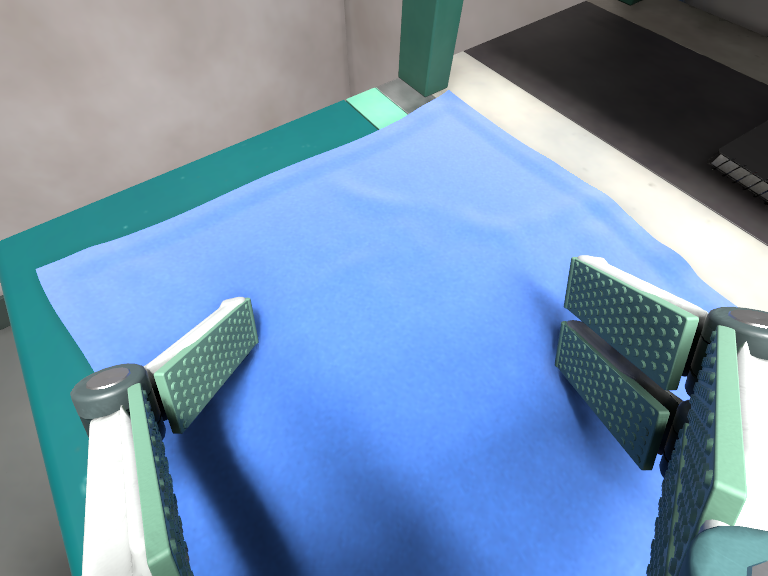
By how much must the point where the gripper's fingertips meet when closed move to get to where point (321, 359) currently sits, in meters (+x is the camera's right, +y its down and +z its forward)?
(-0.044, 0.022, 0.006)

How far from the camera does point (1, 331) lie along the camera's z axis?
0.970 metres

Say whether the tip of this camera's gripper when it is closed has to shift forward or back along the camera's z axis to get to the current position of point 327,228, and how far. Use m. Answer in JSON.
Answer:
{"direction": "forward", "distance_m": 0.049}

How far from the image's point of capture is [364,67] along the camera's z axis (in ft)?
3.247

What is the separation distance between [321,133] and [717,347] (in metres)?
0.272

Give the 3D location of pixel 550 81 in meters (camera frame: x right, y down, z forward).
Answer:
(0.156, -0.194, 0.319)

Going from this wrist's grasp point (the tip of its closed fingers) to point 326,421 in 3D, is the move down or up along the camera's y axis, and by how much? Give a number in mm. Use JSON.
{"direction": "down", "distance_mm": 49}

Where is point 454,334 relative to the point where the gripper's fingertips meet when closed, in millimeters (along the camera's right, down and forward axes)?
(28, 10, 14)

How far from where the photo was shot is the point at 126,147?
846 millimetres

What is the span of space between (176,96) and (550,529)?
1.065 m

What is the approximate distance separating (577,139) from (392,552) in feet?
1.019

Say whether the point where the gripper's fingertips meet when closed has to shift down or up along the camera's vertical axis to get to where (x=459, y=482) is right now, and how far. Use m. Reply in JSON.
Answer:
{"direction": "down", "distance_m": 0.072}

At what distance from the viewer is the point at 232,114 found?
3.101 feet

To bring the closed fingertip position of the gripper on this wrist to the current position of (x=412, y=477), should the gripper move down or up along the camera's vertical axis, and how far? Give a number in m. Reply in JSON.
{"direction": "down", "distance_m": 0.070}

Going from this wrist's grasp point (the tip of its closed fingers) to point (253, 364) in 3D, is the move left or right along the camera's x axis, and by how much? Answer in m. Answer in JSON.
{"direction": "left", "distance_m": 0.079}

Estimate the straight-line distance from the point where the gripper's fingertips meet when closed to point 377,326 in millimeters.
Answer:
22

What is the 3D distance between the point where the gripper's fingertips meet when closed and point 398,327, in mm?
17

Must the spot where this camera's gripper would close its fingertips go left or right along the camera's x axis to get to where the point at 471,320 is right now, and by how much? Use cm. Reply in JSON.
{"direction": "right", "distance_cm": 3.9}

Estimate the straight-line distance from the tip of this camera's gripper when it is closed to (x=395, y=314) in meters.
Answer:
0.019

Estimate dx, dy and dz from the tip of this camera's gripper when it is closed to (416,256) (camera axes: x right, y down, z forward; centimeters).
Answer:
(1.0, -3.6, 3.9)
